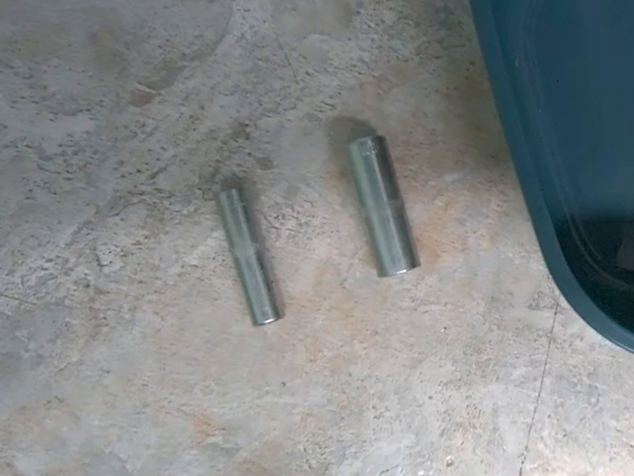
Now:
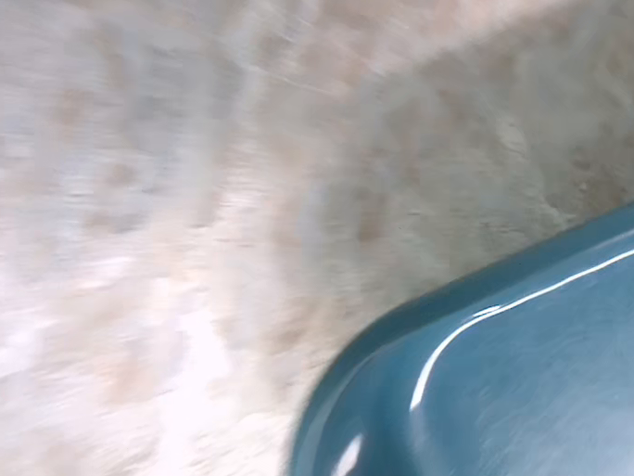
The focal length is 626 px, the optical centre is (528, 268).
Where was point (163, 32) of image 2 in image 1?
out of view
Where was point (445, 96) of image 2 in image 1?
out of view
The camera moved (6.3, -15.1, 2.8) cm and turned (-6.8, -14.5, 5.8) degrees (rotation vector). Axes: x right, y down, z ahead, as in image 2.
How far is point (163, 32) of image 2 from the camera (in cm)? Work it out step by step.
In image 1: out of view, so can't triangulate
Estimated depth: about 19.2 cm
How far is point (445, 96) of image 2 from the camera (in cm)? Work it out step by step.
In image 1: out of view, so can't triangulate
Estimated depth: about 19.1 cm
